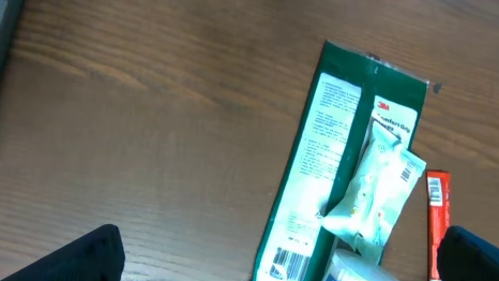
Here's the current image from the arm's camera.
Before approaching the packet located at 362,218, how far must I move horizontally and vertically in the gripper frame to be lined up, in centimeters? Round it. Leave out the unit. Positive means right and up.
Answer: [9, -17]
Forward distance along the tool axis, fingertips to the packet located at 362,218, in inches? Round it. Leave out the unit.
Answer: 8
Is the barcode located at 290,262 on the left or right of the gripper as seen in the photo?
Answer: right
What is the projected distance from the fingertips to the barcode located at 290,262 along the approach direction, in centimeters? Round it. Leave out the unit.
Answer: 19
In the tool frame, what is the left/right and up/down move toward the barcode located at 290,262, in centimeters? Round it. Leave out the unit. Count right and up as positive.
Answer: [1, -22]
